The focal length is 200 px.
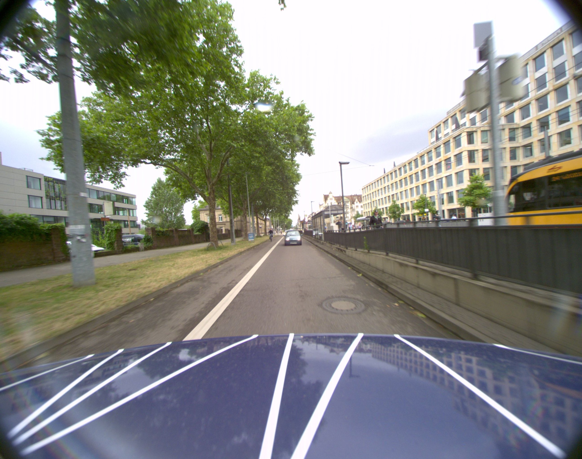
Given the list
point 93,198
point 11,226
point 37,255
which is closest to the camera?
point 11,226

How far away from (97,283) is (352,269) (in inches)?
355

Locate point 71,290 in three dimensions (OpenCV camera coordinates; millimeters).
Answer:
(-6634, 1759, 6136)

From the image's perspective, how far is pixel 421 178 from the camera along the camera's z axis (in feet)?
179

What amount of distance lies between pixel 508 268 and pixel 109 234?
23982 millimetres

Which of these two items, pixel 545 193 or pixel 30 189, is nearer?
pixel 545 193

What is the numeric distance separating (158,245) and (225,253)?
14.2 meters

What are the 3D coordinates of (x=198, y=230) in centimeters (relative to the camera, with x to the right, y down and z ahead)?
(-1642, -20, 3570)

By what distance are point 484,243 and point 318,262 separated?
722 centimetres

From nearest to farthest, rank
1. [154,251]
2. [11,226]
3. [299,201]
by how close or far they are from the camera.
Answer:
[11,226], [154,251], [299,201]

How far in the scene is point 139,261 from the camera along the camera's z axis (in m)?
13.5

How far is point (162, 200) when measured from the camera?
4546cm

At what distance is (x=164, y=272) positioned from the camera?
27.7 feet

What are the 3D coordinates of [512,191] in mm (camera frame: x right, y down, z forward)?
(10724, -1976, 9922)

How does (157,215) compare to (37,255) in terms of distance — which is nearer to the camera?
(37,255)

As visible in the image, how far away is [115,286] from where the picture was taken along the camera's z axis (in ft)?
20.9

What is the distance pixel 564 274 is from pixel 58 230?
21.7 meters

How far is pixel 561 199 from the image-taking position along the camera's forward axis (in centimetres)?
861

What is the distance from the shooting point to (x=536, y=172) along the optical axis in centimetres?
869

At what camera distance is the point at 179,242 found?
28279 millimetres

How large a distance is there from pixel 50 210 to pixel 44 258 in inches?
1818

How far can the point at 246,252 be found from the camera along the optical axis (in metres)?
15.3

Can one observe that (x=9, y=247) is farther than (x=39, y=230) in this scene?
No
